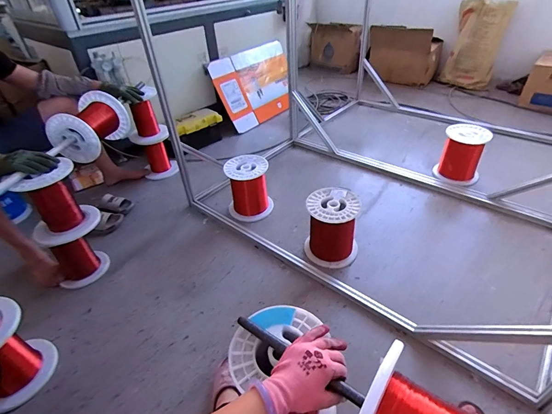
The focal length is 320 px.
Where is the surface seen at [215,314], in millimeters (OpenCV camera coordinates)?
(-206, 371, 1092)

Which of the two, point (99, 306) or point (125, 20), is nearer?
point (99, 306)

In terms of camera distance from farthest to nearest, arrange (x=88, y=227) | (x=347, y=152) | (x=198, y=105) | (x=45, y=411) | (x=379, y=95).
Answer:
(x=379, y=95) > (x=198, y=105) > (x=347, y=152) > (x=88, y=227) > (x=45, y=411)

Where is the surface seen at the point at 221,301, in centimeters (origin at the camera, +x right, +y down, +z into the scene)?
(-19.3, 33.4, 112.4)

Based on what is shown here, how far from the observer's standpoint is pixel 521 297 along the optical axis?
1.050 metres

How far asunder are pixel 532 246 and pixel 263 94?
174.1 cm

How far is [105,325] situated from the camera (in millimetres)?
1071

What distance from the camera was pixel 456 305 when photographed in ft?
3.452

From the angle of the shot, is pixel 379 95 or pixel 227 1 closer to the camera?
pixel 227 1

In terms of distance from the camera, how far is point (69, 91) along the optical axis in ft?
4.744

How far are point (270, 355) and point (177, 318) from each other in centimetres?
66.8

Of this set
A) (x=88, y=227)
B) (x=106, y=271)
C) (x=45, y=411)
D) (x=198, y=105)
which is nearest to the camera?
(x=45, y=411)

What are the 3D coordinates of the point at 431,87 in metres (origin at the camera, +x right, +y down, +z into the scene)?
(1.217, -0.936, 2.492)

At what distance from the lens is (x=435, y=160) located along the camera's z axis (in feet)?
5.686

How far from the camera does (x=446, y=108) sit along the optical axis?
220.9 centimetres

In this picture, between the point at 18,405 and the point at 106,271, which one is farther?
the point at 106,271

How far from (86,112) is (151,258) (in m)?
0.675

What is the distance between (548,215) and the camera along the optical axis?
1342mm

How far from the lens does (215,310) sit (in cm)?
110.2

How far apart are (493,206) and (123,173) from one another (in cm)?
203.2

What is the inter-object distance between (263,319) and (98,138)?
108.0 centimetres

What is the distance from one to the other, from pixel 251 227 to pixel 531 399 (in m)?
1.051

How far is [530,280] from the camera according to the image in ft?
3.581
